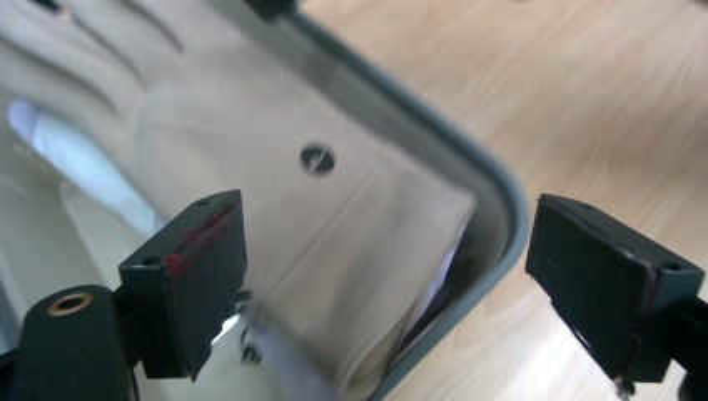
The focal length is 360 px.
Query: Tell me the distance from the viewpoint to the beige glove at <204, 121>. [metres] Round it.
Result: 0.15 metres or so.
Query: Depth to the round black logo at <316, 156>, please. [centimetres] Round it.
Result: It's roughly 15 centimetres from the lens.
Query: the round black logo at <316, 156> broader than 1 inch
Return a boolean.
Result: False
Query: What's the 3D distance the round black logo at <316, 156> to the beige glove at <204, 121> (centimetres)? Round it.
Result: That's roughly 5 centimetres.
